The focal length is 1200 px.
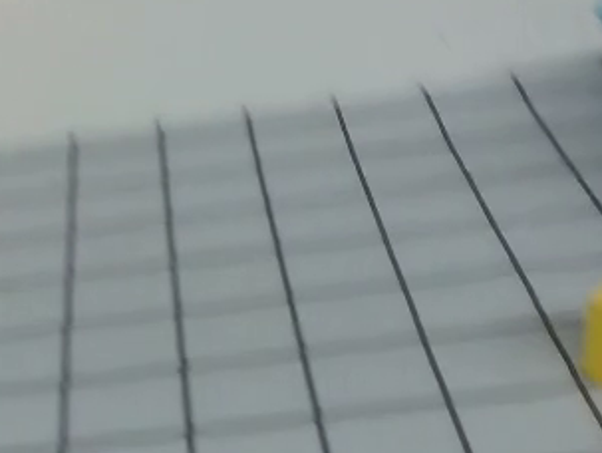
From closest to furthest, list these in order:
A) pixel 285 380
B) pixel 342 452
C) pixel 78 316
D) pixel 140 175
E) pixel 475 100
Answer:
pixel 342 452 → pixel 285 380 → pixel 78 316 → pixel 140 175 → pixel 475 100

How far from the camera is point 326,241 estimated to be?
1.799ft

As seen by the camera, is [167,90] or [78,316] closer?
[78,316]

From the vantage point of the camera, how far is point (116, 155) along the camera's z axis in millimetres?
633

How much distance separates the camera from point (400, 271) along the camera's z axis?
525 millimetres

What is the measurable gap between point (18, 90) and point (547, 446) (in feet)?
1.146

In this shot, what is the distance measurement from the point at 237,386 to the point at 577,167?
0.220 meters

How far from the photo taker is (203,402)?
0.454 metres

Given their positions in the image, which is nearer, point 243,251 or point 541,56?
point 243,251

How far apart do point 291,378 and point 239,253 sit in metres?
0.096

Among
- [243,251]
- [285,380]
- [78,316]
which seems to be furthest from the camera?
[243,251]

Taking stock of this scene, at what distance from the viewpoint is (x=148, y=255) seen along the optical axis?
547mm

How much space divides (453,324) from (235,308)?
9.0cm

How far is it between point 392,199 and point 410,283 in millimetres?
71

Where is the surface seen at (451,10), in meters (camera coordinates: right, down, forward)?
(0.077, -0.112, 0.658)

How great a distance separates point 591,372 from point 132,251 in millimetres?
212

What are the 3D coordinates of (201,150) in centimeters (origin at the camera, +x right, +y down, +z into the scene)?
(-5.1, -4.0, 63.1)

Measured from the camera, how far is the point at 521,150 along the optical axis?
0.611 m

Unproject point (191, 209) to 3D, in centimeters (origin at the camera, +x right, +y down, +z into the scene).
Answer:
(-5.2, -0.8, 58.0)

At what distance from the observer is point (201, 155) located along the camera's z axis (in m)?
0.627

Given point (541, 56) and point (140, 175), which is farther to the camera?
point (541, 56)

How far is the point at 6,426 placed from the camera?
0.446 meters

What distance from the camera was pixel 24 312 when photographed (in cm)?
51.1
